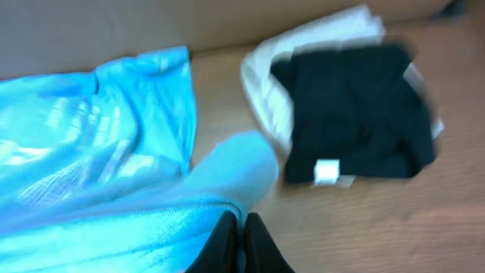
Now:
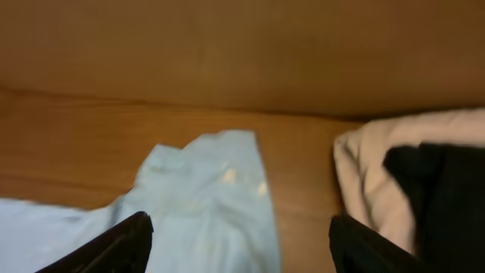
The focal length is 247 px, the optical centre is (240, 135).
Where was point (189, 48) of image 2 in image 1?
[100, 16]
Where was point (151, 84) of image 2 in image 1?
[81, 54]
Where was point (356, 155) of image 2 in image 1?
[253, 71]
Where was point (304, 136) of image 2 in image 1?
[222, 67]
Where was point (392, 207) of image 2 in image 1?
[277, 99]
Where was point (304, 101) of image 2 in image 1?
[213, 38]
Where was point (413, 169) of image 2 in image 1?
[286, 70]
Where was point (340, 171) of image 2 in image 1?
[247, 85]
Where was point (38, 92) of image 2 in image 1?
out of view
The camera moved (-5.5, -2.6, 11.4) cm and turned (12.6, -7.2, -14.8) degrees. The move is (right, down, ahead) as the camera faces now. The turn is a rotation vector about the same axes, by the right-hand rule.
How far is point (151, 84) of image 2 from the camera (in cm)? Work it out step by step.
In image 1: (81, 54)
Lens distortion: small
Corrected for the turn = (81, 54) rotated by (-12.6, 7.2, 14.8) degrees = (145, 84)
Disparity in x = 145 − 151 = -6 px, too small to triangulate
Depth by eye ≈ 38.2 cm
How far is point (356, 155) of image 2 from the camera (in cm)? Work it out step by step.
In image 1: (253, 71)
Lens distortion: small
Corrected for the turn = (253, 71) rotated by (-12.6, 7.2, 14.8) degrees = (292, 135)
Disparity in x = 292 − 356 = -64 px
Pixels from centre = 292 − 240 = 52 px
Depth = (focal length × move right − pixels from centre × move ahead) / disparity = (247 × (-5.5) − 52 × 11.4) / (-64) = (-1358.5 − 592.8) / (-64) = -1951.3 / (-64) = 30.5 cm
